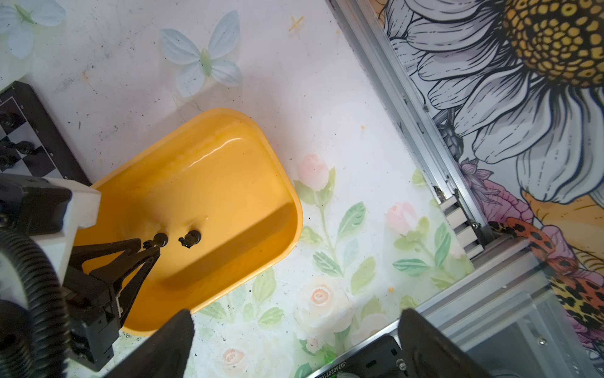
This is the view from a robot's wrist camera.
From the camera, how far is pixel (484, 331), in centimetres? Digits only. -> 29.7
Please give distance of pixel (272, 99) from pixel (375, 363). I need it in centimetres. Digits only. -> 36.5
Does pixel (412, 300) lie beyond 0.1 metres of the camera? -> yes
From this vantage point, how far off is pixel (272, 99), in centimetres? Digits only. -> 27.8
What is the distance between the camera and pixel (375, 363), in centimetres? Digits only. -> 29.4
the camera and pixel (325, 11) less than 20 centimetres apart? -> no
